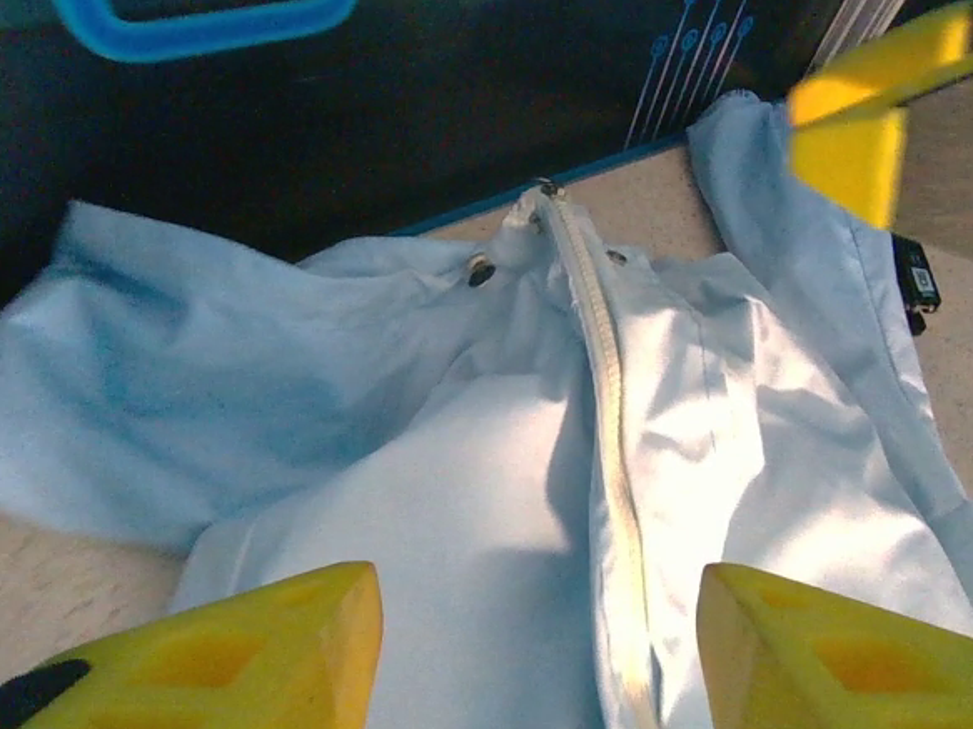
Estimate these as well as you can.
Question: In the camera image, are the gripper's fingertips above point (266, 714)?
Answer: Yes.

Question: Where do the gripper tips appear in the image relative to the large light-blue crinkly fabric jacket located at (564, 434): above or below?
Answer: Below.

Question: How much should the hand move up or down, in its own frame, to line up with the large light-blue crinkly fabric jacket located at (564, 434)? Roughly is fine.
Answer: 69 millimetres down.

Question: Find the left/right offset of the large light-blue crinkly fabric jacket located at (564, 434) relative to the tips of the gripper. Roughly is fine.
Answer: 10 millimetres right.

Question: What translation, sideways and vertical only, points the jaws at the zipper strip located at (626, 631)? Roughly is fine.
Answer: 31 millimetres right, 115 millimetres down.

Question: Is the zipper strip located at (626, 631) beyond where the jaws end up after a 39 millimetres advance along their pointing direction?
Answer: Yes.

